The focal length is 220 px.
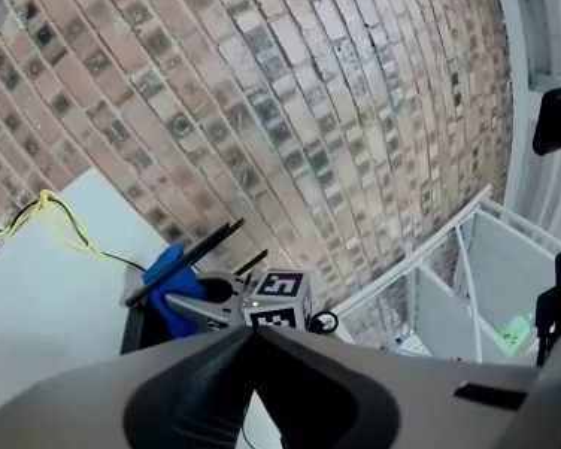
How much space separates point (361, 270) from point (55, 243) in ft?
3.13

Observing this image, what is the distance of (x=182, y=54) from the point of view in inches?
14.09

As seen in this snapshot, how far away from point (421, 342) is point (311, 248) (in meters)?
1.55

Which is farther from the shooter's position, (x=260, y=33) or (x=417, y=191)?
(x=417, y=191)

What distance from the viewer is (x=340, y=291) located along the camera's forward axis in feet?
3.07

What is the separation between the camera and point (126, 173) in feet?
1.42

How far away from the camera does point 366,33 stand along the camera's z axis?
0.46 m

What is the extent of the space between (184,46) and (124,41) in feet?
0.41

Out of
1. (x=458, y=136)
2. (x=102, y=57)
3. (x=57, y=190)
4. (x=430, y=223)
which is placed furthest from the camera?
(x=430, y=223)

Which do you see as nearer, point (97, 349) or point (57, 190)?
point (97, 349)

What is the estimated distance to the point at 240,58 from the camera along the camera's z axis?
0.40 m

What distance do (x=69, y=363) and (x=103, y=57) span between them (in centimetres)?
52.3

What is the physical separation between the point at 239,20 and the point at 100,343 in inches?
24.36

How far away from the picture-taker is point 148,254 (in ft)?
1.45

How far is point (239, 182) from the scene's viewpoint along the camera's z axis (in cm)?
54.3

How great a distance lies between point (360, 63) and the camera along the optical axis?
49.2 centimetres

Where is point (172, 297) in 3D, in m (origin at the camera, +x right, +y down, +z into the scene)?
(-0.147, 0.103, 0.283)

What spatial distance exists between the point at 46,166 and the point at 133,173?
216 mm

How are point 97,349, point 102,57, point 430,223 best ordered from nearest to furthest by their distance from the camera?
point 97,349, point 102,57, point 430,223

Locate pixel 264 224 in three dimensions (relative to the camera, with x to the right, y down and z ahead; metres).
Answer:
(-0.044, 0.000, 0.631)

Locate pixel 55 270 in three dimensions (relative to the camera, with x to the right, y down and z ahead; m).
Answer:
(-0.288, 0.065, 0.210)

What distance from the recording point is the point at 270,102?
1.548 ft

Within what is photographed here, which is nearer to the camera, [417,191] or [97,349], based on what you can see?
[97,349]
